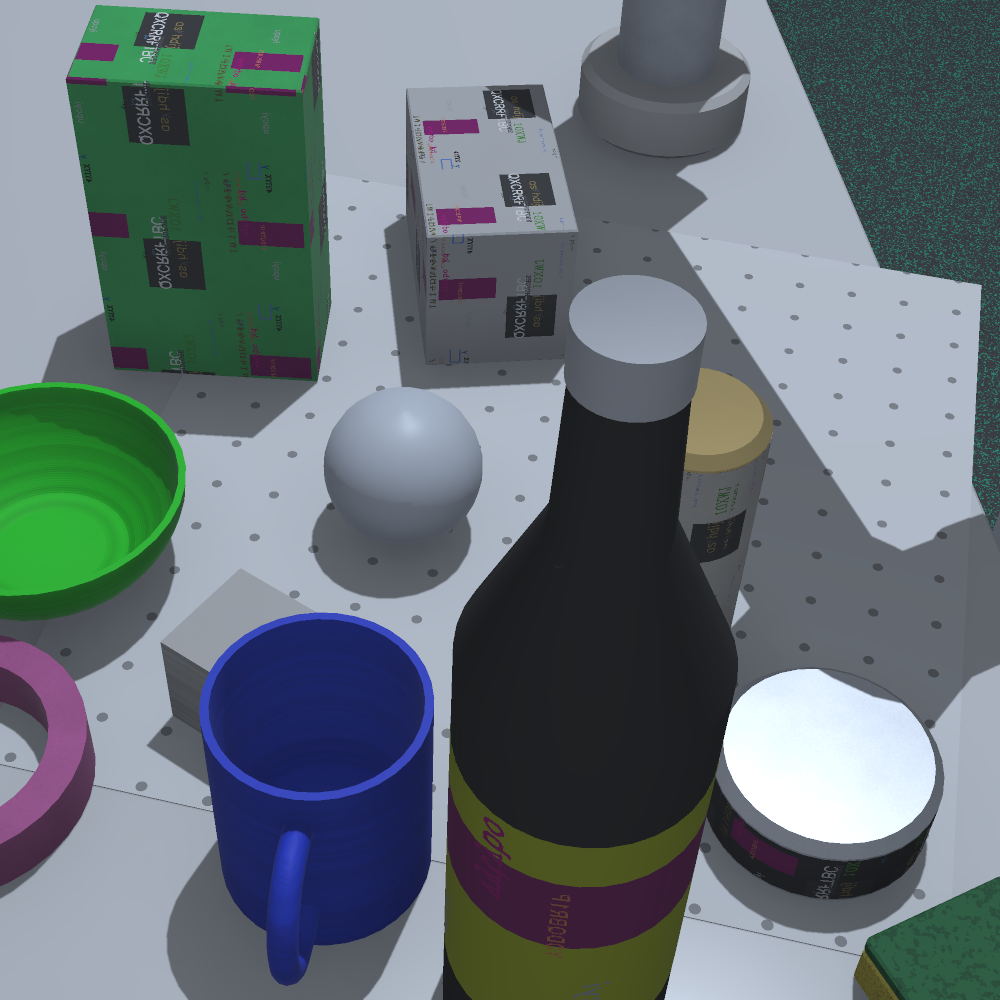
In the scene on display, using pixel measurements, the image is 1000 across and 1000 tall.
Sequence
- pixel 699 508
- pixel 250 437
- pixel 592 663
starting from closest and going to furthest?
pixel 592 663
pixel 699 508
pixel 250 437

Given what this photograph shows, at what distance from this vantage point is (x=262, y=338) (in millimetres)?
774

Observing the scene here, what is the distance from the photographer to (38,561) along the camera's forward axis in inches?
27.67

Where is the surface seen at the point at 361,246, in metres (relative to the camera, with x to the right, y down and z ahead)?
(-0.071, -0.130, 0.865)

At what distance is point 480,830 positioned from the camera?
0.466 metres

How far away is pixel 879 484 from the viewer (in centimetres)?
76.0

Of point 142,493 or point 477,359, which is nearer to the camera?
point 142,493

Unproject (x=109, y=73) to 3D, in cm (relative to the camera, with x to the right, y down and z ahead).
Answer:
(-15.8, -17.2, 68.2)

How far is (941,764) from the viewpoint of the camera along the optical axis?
61.5 cm

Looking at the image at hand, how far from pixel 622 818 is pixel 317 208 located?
39.4 cm

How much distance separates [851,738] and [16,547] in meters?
0.350

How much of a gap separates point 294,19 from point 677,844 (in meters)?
0.413

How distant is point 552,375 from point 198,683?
0.257m

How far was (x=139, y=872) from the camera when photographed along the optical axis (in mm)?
608

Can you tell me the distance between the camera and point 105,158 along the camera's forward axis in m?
0.706

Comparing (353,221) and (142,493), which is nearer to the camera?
(142,493)

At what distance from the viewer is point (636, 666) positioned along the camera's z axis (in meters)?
0.412
